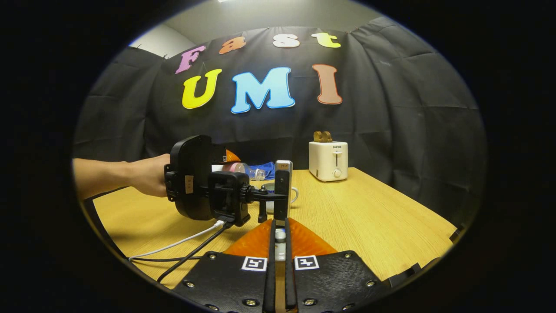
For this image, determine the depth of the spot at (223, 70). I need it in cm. approx. 67.1 cm
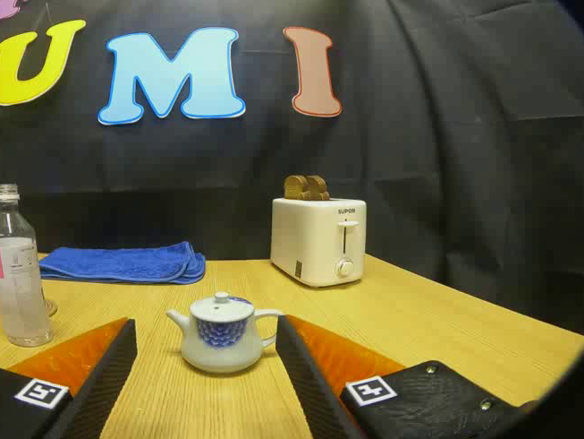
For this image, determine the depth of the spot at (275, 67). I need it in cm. approx. 65.2 cm
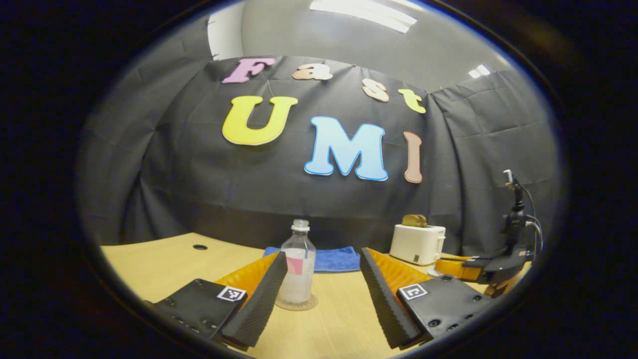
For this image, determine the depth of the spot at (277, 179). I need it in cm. approx. 62.6 cm
